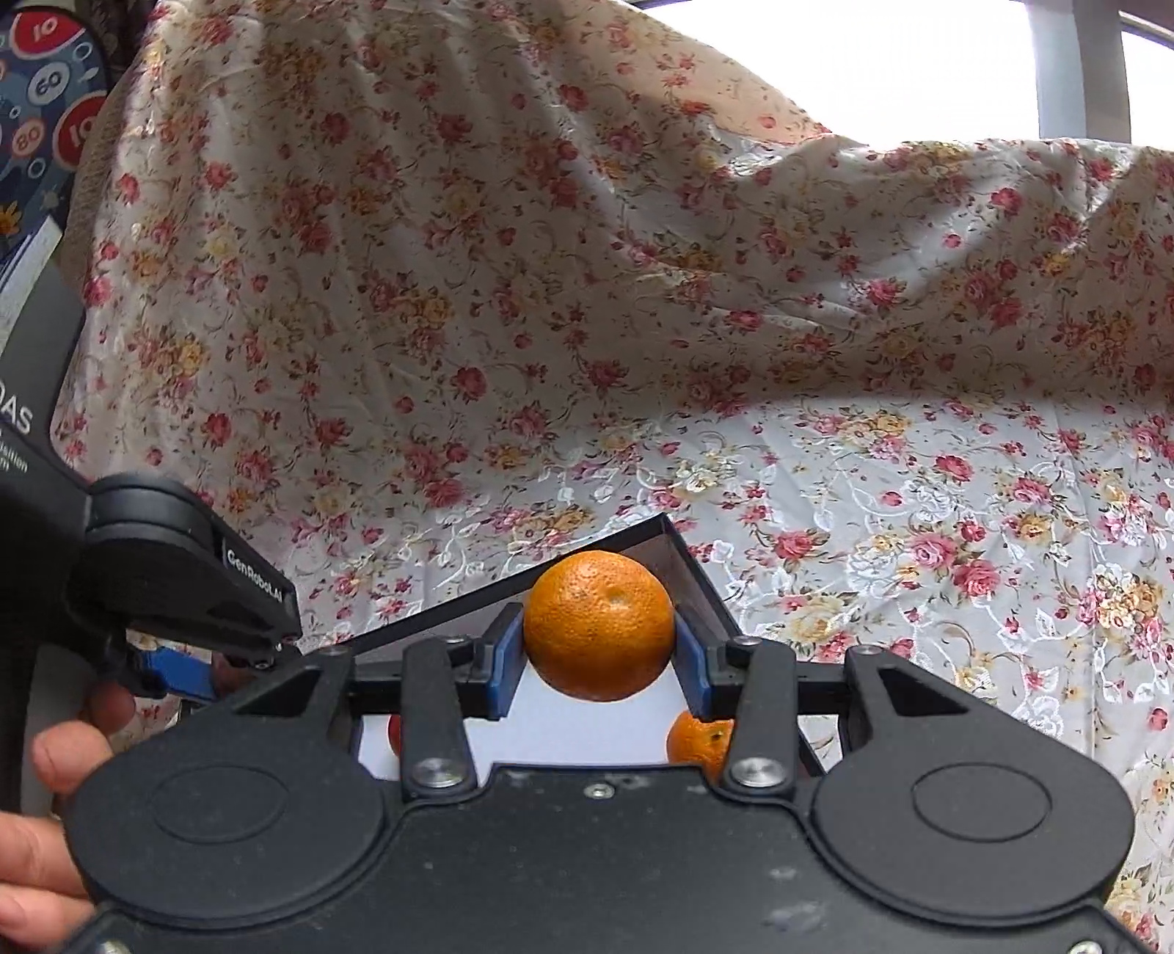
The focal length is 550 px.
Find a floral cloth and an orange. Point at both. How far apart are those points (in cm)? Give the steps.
Floral cloth: at (454, 289), depth ≈ 39.3 cm
Orange: at (596, 627), depth ≈ 11.5 cm
Offset across the image ≈ 21.1 cm
Depth offset = 39.3 - 11.5 = 27.8 cm
Total distance = √(offset across the image² + depth offset²) = √(21.1² + 27.8²) = 34.9 cm
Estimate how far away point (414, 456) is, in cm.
40.9
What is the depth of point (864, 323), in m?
0.352
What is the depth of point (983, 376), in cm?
34.8
